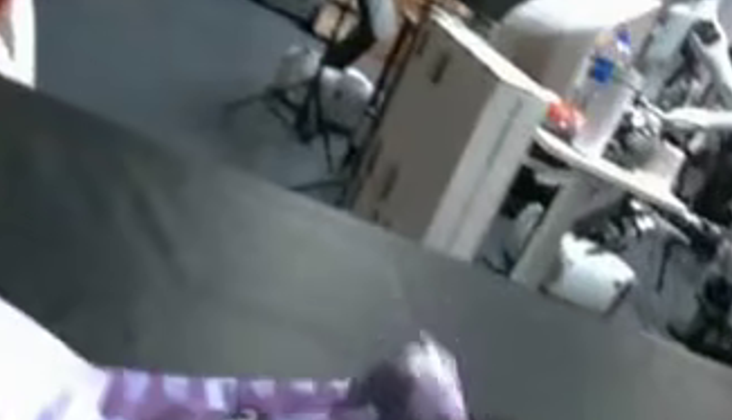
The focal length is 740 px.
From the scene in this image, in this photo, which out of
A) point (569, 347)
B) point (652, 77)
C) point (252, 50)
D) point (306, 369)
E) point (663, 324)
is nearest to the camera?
point (306, 369)

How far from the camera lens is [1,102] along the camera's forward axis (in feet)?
1.77

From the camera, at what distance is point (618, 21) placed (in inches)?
91.66

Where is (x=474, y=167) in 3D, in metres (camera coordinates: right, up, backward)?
(0.203, 0.077, -1.358)

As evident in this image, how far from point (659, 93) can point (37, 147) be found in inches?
108.48

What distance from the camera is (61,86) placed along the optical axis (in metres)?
2.78

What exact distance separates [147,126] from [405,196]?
1.54 meters

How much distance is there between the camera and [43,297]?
14.67 inches

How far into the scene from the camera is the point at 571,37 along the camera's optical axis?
2449 millimetres

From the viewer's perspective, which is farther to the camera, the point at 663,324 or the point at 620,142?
the point at 663,324

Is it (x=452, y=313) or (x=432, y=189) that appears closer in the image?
(x=452, y=313)

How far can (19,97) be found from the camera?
55.8 cm

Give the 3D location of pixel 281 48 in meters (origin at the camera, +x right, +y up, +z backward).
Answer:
(-0.544, 1.060, -5.007)

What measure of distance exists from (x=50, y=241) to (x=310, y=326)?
153 mm

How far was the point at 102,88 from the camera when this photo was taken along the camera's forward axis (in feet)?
9.64

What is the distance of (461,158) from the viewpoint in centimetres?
135.5

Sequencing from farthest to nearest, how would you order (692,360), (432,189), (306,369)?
(432,189), (692,360), (306,369)

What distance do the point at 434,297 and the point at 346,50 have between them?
336.1 cm

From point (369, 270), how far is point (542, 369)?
0.15 metres

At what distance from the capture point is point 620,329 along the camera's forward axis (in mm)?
682

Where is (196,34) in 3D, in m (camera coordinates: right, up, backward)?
(-0.946, 0.981, -4.309)

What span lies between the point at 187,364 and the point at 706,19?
2.78 m
